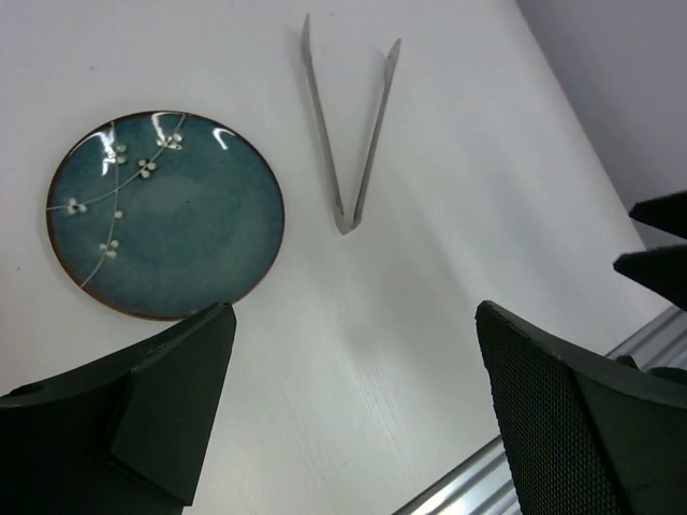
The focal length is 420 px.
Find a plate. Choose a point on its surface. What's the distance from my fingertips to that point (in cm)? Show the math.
Where the fingertips would meet: at (351, 312), depth ≈ 14.9 cm
Plate: at (165, 211), depth ≈ 41.2 cm
Forward = object depth − fingertip depth = 41.2 − 14.9 = 26.3 cm
Right of the fingertips ≈ -18.2 cm
Down from the fingertips ≈ -6.5 cm
Distance = √(forward² + right² + down²) = √(26.3² + (-18.2)² + (-6.5)²) = 32.6 cm
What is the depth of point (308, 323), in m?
0.443
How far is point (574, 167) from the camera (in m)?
0.642
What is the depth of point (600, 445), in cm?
7.4
